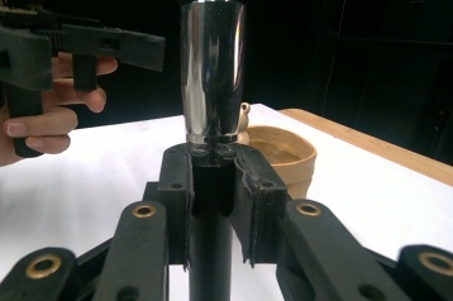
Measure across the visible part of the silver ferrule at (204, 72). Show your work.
Real span ≈ 1.8 cm
Edges: (181, 72), (242, 72)
Span in the image = 242 − 181 = 61 px
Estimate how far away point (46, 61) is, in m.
0.121
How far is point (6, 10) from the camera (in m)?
0.175
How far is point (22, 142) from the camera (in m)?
0.217
